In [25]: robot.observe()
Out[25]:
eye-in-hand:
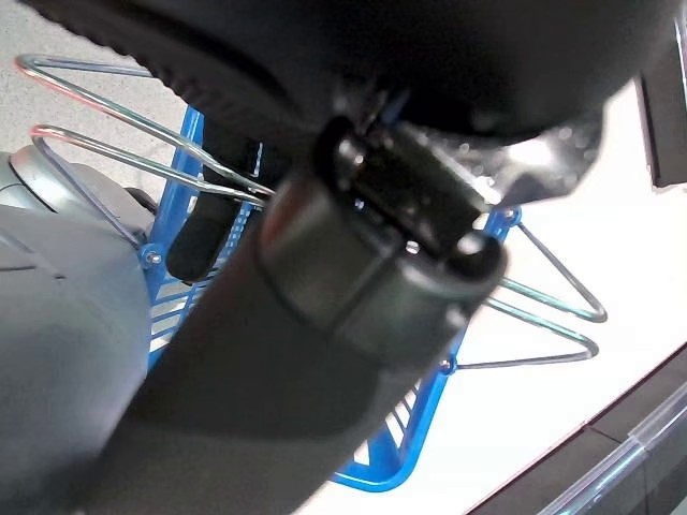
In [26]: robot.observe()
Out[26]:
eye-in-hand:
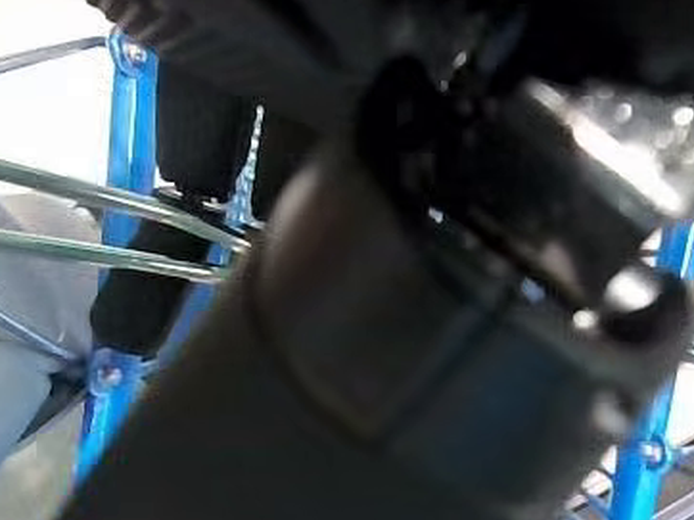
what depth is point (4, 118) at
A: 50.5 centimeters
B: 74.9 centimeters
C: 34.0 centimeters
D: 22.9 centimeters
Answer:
A: 50.5 centimeters
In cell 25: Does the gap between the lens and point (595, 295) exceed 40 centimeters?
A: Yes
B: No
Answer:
A: Yes
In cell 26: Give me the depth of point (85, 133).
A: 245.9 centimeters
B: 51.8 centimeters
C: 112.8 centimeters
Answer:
B: 51.8 centimeters
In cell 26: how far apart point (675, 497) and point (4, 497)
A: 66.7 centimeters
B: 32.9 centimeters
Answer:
A: 66.7 centimeters
